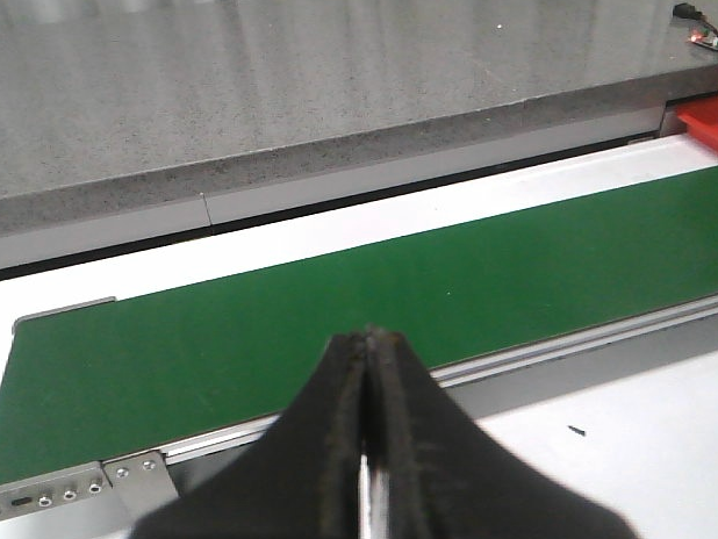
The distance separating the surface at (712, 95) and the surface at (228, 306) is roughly 687 millimeters.
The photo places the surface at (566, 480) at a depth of 403 millimeters.
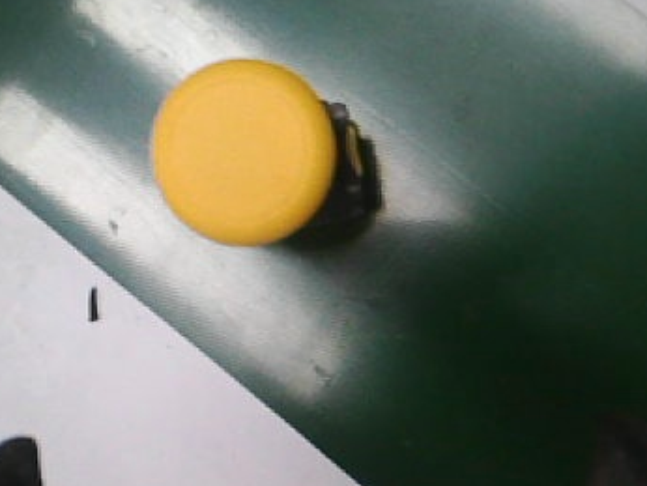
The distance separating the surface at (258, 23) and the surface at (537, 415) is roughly 132 millimeters.
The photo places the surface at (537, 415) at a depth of 248 millimeters.
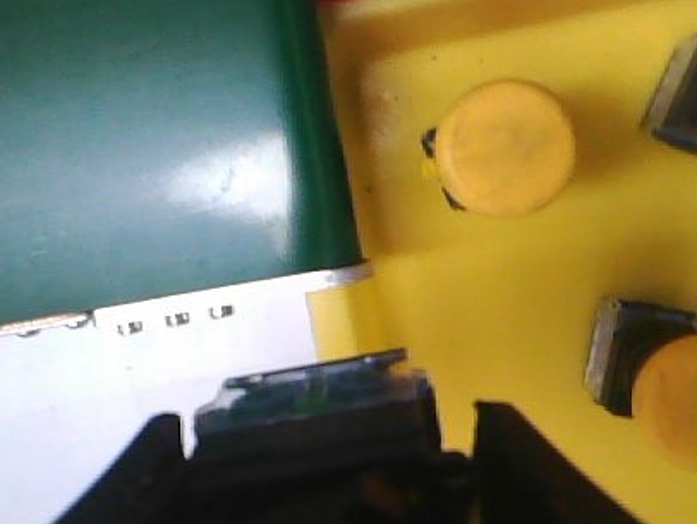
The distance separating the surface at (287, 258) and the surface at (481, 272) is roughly 92 millimeters.
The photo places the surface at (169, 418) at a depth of 117 millimeters.
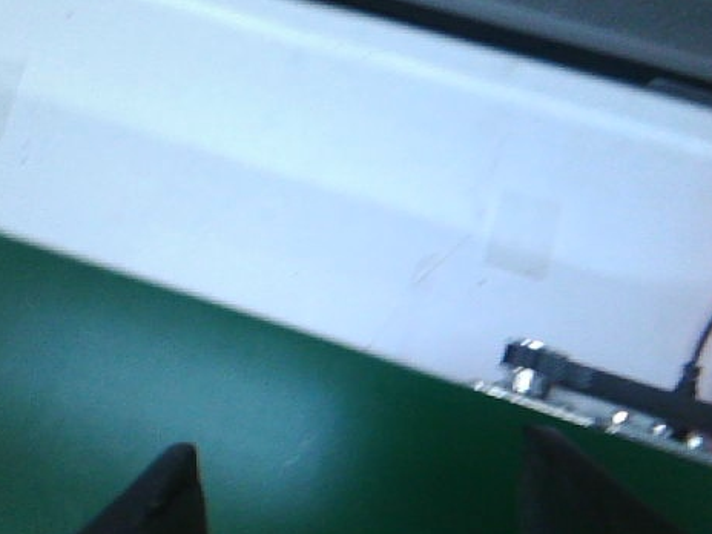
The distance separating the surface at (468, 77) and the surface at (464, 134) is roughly 30 millimeters.
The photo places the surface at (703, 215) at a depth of 356 millimeters.
